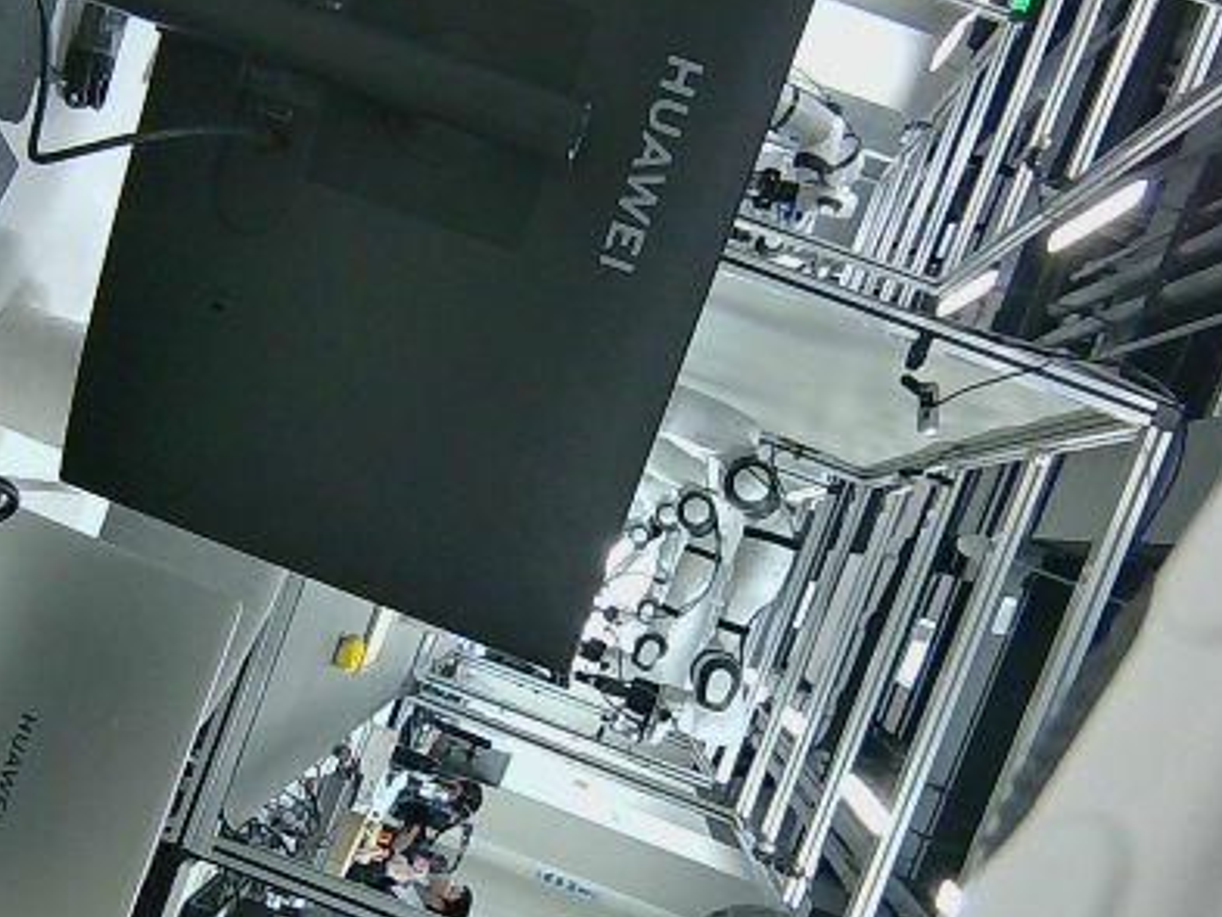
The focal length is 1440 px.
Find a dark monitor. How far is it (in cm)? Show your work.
Position in the image: (387, 340)
Edges: (161, 53), (716, 255)
Span in pixels = sqrt((716 - 161)^2 + (255 - 53)^2) = 591 px
Real span: about 31.2 cm
Depth = focal length * real span / span in pixels = 1440 * 31.2 / 591 = 76.0 cm
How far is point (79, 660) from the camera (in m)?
0.912
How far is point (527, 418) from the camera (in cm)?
75.4
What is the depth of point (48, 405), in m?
0.914
